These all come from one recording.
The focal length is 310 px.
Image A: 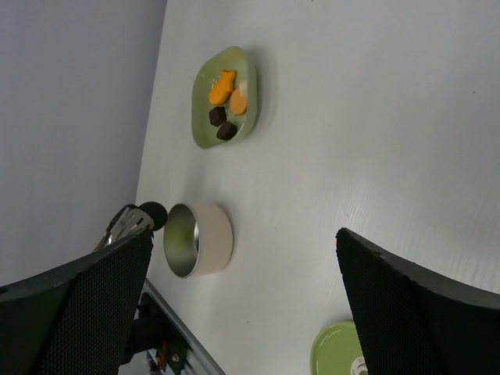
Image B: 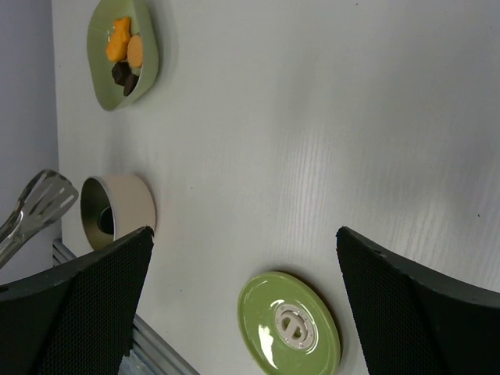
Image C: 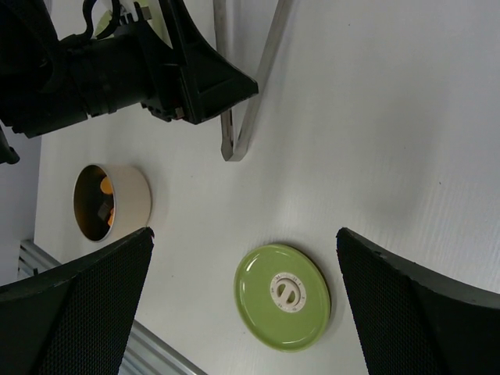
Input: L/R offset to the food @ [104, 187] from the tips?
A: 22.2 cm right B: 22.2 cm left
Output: B
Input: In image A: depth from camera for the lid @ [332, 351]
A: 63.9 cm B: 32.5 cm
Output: B
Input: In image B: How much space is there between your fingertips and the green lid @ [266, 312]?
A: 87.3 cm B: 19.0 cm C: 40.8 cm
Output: B
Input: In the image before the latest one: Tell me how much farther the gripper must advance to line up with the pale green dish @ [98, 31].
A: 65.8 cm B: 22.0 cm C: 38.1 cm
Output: C
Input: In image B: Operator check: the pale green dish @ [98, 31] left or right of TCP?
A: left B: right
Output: A
